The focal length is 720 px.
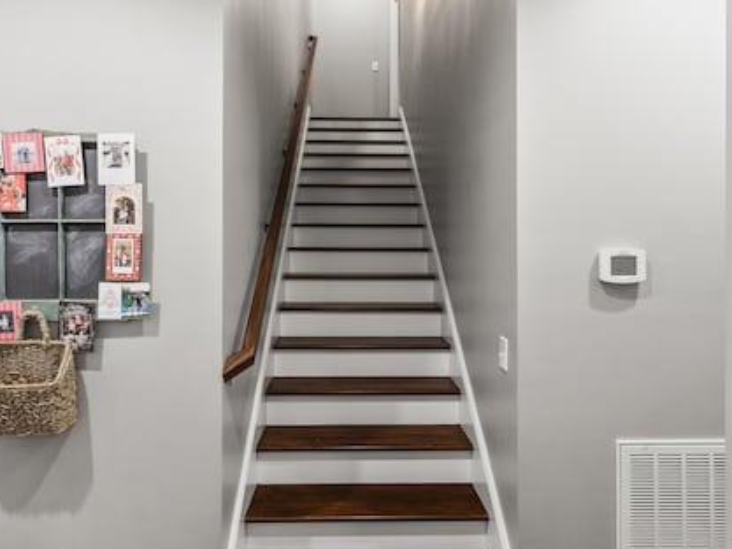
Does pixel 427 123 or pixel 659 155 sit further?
pixel 427 123

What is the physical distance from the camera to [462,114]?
10.9 feet

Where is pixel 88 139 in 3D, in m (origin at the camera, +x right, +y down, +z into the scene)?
(-0.88, -0.43, 2.26)

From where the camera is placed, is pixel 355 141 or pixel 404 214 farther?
pixel 355 141

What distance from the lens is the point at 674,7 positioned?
2327 millimetres

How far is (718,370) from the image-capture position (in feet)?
7.76

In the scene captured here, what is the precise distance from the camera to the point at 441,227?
4005mm

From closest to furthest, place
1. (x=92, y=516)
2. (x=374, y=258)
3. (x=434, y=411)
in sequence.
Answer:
(x=92, y=516) < (x=434, y=411) < (x=374, y=258)

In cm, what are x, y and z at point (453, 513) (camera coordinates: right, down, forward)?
(32, 87, 264)

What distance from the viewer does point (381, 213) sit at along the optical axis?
4.83m

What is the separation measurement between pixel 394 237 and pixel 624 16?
7.85ft

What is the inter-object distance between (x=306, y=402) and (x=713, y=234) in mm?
1736

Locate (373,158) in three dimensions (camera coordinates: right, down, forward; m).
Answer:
(0.06, -0.93, 5.74)

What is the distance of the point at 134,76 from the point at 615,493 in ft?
6.74

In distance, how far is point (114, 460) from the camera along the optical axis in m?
2.30

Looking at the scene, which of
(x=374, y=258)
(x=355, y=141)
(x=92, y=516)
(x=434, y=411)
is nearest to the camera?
(x=92, y=516)

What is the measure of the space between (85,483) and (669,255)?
6.64 ft

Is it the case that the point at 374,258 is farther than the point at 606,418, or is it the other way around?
the point at 374,258

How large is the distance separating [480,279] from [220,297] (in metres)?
1.07

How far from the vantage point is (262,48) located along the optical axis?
3502 mm

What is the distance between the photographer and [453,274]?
3535 millimetres

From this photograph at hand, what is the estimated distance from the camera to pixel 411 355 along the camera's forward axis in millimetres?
3457

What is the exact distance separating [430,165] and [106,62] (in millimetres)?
2529
